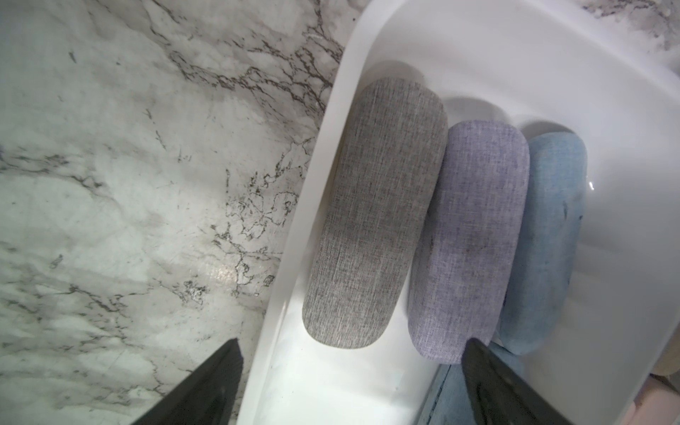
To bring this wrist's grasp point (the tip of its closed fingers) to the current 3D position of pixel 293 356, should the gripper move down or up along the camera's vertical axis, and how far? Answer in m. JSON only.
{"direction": "down", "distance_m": 0.051}

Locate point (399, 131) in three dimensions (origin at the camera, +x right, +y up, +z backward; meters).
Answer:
(0.028, 0.042, -0.126)

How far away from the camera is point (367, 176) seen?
0.128m

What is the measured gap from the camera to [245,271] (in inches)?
6.53

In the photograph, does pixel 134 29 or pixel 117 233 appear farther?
pixel 117 233

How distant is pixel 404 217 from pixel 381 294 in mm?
47

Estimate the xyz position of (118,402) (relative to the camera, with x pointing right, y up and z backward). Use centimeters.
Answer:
(-16.5, -12.7, -17.2)

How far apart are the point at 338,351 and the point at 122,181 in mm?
182

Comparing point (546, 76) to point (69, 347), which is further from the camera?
point (69, 347)

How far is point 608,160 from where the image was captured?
0.174 m

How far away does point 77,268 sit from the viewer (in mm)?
147

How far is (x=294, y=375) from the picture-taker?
0.187m

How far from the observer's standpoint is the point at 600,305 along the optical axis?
0.180m

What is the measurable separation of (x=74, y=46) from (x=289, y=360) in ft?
0.718

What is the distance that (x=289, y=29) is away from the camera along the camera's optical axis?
0.137 m

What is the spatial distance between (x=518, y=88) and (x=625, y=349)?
7.22 inches

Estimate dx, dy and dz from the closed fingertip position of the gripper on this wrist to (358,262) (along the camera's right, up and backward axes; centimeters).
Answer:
(0.7, 2.5, -4.1)

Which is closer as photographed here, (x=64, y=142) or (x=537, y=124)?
(x=64, y=142)

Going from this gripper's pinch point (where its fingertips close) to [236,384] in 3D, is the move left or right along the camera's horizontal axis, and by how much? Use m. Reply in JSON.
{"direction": "left", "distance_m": 0.042}

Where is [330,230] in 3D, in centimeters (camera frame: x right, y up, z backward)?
(-0.8, -0.8, -13.4)

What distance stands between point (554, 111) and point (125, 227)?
275mm

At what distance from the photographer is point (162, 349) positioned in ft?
0.552

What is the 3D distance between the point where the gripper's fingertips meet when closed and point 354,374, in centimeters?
12.6

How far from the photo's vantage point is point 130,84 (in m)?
0.130

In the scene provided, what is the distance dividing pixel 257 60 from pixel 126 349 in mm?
201
